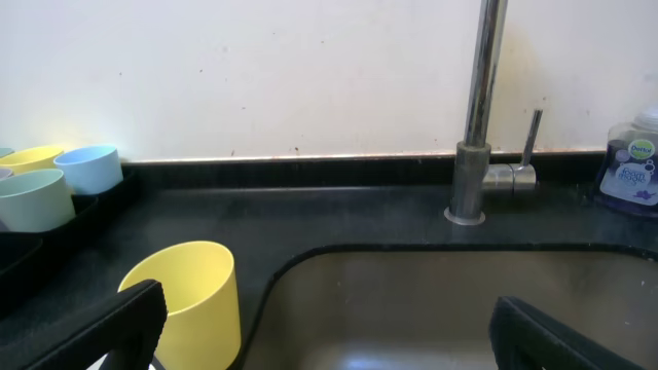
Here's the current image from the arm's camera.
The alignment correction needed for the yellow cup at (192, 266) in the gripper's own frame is 11.1 centimetres to the left and 10.7 centimetres down.
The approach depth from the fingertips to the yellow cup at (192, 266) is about 13.6 centimetres.
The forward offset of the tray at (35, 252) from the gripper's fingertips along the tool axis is 20.1 centimetres.
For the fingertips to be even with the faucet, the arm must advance 28.5 centimetres.
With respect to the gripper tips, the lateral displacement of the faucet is 17.0 centimetres to the right.
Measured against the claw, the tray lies left.
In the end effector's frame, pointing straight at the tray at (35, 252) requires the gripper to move down.
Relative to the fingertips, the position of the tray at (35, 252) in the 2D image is higher.
